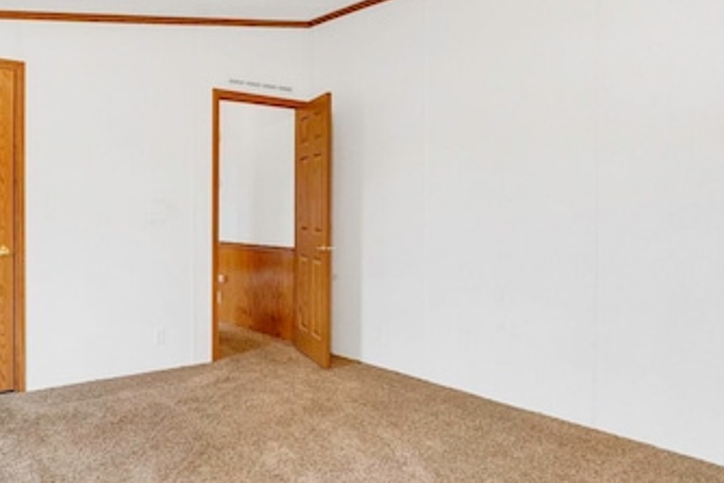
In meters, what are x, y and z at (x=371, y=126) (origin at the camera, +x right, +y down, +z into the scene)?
(0.07, -0.91, 5.15)

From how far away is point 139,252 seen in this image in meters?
4.97

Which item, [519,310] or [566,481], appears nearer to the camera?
[566,481]

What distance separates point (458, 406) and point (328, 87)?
2814 mm

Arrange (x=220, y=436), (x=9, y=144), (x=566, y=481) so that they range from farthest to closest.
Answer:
(x=9, y=144)
(x=220, y=436)
(x=566, y=481)

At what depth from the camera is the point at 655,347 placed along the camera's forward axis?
3.53m

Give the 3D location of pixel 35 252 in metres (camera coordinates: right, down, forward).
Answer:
(-2.30, 0.07, 4.56)

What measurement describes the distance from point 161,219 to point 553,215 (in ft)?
9.52

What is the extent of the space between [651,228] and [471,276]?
1.25m

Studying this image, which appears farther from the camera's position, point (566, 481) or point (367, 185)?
point (367, 185)

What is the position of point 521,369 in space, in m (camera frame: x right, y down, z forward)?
(0.98, 0.78, 4.17)

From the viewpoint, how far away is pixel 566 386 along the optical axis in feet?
12.9

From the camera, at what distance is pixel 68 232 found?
4680 millimetres

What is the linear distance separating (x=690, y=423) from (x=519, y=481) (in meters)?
0.98

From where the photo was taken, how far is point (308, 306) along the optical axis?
5538mm

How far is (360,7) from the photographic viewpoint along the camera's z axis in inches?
201

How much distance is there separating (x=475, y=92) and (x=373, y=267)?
5.25 ft

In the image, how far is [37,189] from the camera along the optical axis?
4.55 m

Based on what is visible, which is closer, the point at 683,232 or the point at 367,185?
the point at 683,232

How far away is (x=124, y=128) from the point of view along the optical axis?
4863 millimetres

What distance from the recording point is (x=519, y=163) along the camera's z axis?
13.5 ft

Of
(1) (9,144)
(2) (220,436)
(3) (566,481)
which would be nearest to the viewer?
(3) (566,481)

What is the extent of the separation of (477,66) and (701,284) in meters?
1.93
